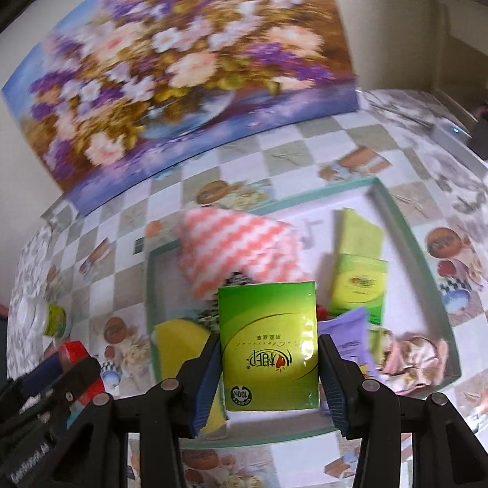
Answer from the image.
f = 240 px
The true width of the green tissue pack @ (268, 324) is 4 centimetres.
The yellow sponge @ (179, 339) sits 18 centimetres from the camera.
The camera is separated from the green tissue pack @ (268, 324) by 11 centimetres.
